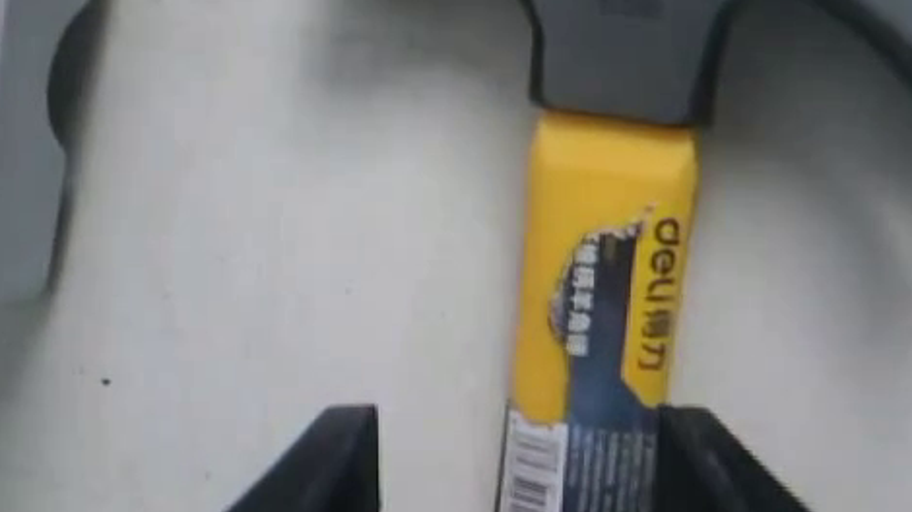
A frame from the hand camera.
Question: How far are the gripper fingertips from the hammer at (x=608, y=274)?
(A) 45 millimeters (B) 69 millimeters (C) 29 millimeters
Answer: (C)

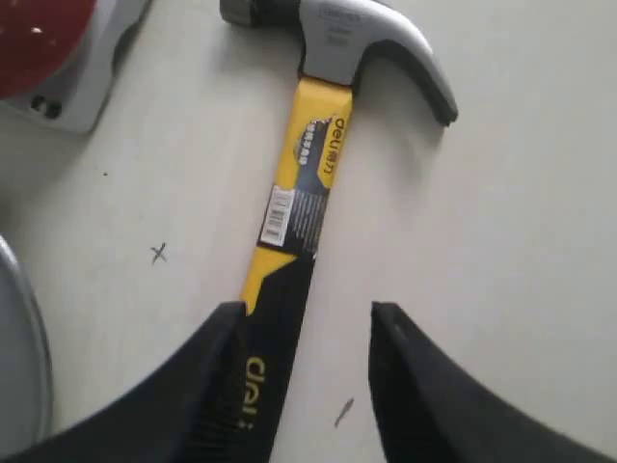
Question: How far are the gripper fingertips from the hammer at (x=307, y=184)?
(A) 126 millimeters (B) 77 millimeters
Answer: (B)

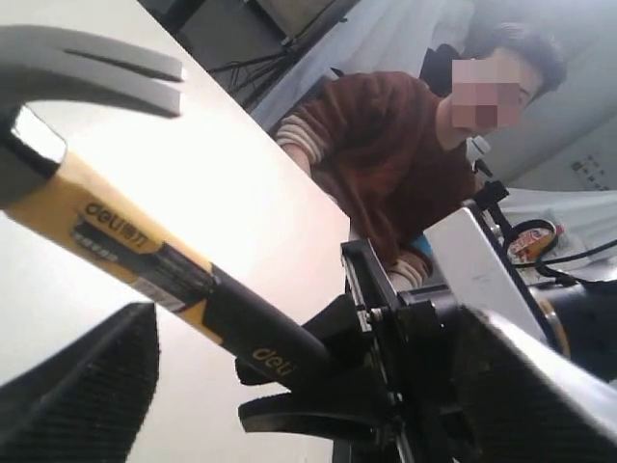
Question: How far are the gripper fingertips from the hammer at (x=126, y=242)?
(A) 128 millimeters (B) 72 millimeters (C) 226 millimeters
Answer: (B)

